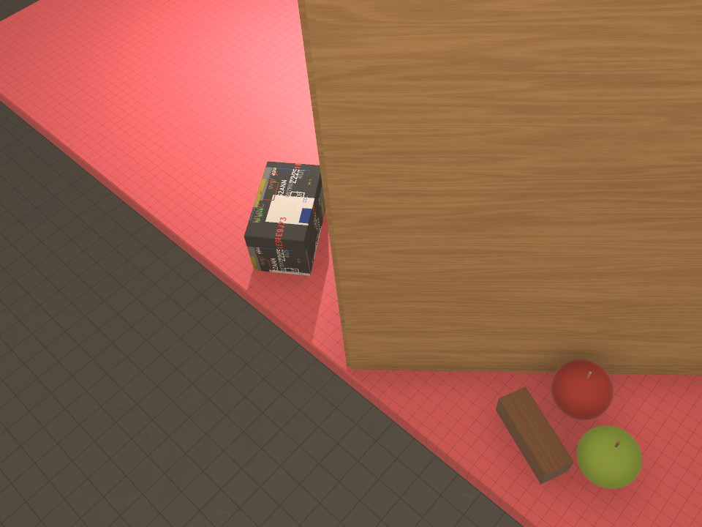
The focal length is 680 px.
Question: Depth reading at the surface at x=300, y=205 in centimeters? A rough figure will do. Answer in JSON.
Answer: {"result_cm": 83}

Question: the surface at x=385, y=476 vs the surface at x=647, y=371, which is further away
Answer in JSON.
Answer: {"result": "surface at x=385, y=476"}

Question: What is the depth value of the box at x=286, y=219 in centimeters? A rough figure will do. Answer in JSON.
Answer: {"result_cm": 82}

